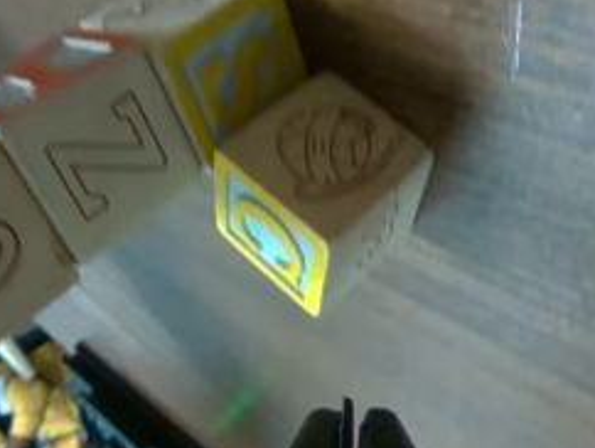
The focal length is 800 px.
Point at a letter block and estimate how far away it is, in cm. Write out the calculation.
Position in the image: (320, 168)
Endpoints: (249, 257), (384, 113)
Span in pixels = sqrt((384 - 249)^2 + (257 - 113)^2) = 197 px
Real span: about 3.8 cm
Distance from the camera = focal length * real span / span in pixels = 800 * 3.8 / 197 = 15.4 cm
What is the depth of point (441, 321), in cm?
18.9
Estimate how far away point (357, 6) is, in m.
0.143
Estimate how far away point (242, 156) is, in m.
0.147
